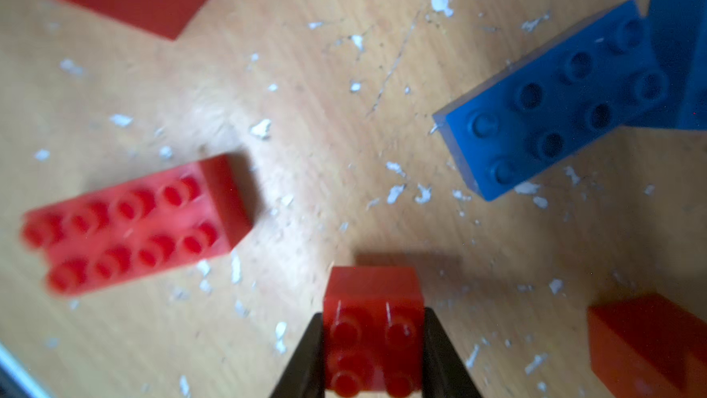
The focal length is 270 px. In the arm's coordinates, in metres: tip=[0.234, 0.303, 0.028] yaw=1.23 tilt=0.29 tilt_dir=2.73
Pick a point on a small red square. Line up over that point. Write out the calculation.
Small red square: at (374, 333)
Going straight down, the gripper lands at: (365, 326)
Offset right in the picture ≈ 0.002 m
Offset up in the picture ≈ 0.007 m (measured parallel to the ground, though from here the point appears below the landing spot)
Picture right, in the arm's axes = (cos(yaw), sin(yaw)) = (cos(1.23), sin(1.23)) = (0.334, 0.942)
Picture up, in the arm's axes = (-sin(yaw), cos(yaw)) = (-0.942, 0.334)
Move = offset right × picture right + offset up × picture up = 0.002 × (0.334, 0.942) + 0.007 × (-0.942, 0.334) = (-0.006, 0.004) m
Target = tip + move = (0.234, 0.303) + (-0.006, 0.004) = (0.228, 0.307) m
Length of the move = √((-0.006)² + 0.004²) = 0.007 m
Lined up before moving (within 0.02 m)? 0.007 < 0.02, so yes
